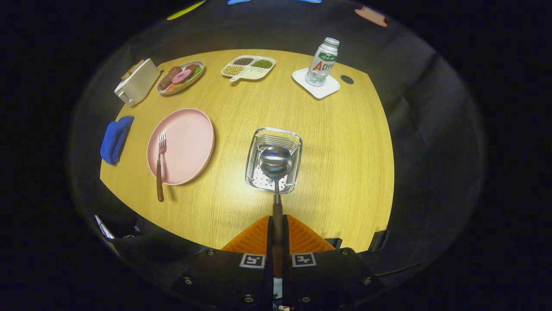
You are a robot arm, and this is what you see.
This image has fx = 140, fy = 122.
Please report the distance between the lens and the spot at <359, 168>. Roughly is fine.
=> Seen from the camera, the spot at <359, 168> lies at a depth of 12 inches.
If I'm looking through this camera, how far away is the spot at <379, 131>? Roughly is fine.
=> In this image, the depth of the spot at <379, 131> is roughly 13 inches.
The spot at <359, 168> to the spot at <165, 112>, how far? Roughly is fine.
=> The distance of the spot at <359, 168> from the spot at <165, 112> is about 23 inches.
Tell me how far into the scene the spot at <175, 177> sits, measured from the camera. Roughly is fine.
=> The spot at <175, 177> lies at roughly 10 inches from the camera.
Please tell me the depth of the spot at <174, 117> as seen from the camera. Roughly is fine.
=> The spot at <174, 117> is at a depth of 12 inches.
Guess how far the spot at <165, 112> is from the lens. Roughly is fine.
=> From where the picture was taken, the spot at <165, 112> is about 12 inches away.
Taking depth into account, what's the distance between the spot at <354, 138> and the spot at <175, 177>? Roughly is fine.
=> The straight-line distance between the spot at <354, 138> and the spot at <175, 177> is 18 inches.
